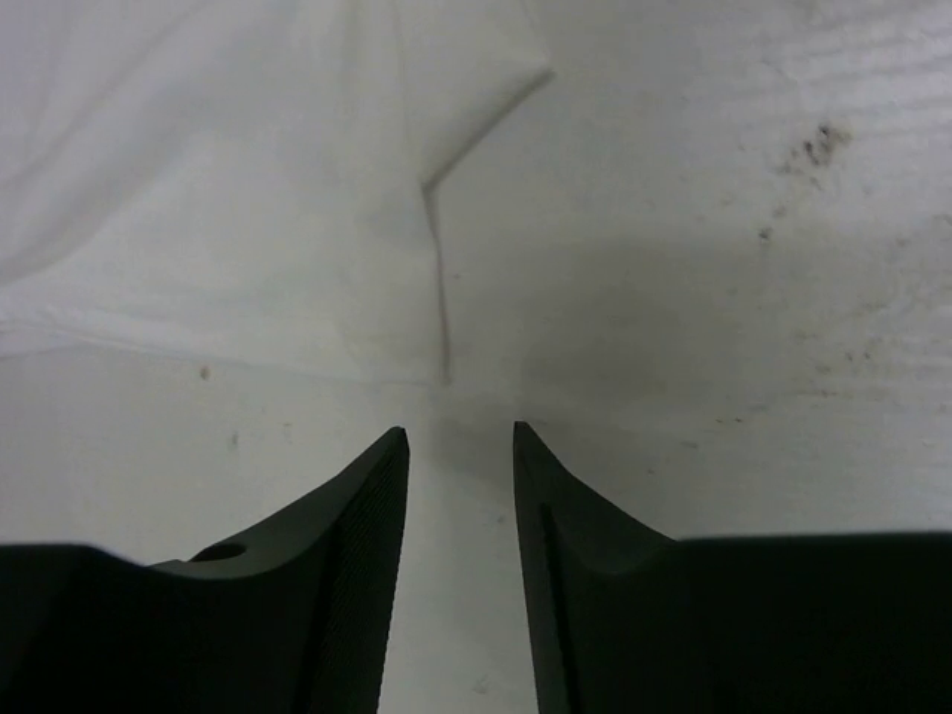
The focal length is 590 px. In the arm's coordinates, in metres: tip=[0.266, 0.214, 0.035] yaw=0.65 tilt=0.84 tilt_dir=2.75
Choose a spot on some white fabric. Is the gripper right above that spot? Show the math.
White fabric: pixel (216, 164)
Spot straight below the gripper: (489, 422)
Error right in the picture ≈ -0.098 m
Error up in the picture ≈ 0.077 m
Picture right, in the arm's axes = (cos(yaw), sin(yaw)) = (cos(0.65), sin(0.65)) = (0.796, 0.605)
Picture up, in the arm's axes = (-sin(yaw), cos(yaw)) = (-0.605, 0.796)
Move = error right × picture right + error up × picture up = -0.098 × (0.796, 0.605) + 0.077 × (-0.605, 0.796) = (-0.125, 0.002) m
Goal = tip + move = (0.266, 0.214) + (-0.125, 0.002) = (0.141, 0.216) m
Distance to move = √((-0.125)² + 0.002²) = 0.125 m
Lined up (within 0.02 m)? 0.125 ≥ 0.02, so no
